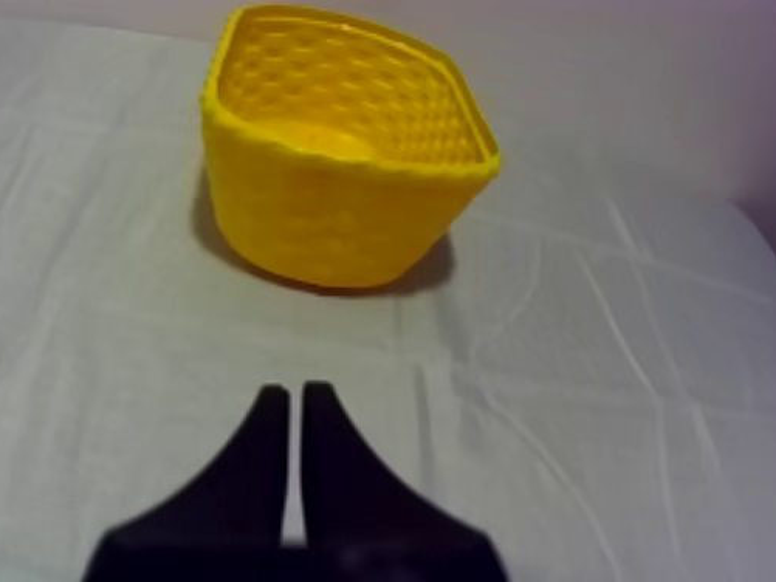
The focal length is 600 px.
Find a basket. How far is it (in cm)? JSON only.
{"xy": [353, 113], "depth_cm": 49.4}
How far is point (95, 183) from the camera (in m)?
0.40
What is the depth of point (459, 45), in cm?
59.6
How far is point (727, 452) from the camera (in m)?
0.37
